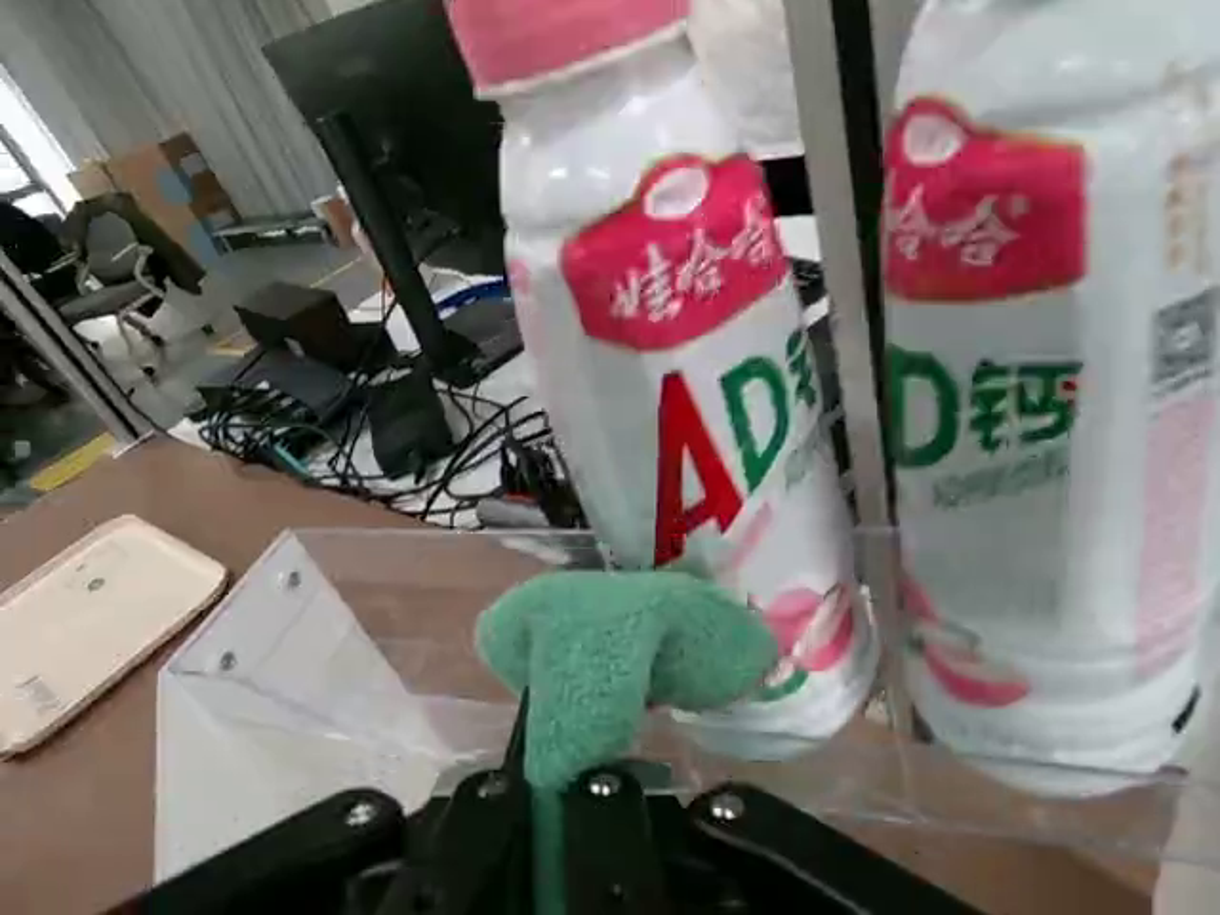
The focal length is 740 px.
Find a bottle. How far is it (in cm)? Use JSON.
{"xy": [658, 309], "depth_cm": 12.9}
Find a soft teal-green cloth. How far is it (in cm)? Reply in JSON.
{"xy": [603, 647], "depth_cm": 13.3}
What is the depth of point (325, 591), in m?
0.337
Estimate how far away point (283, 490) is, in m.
0.829
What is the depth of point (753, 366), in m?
0.141
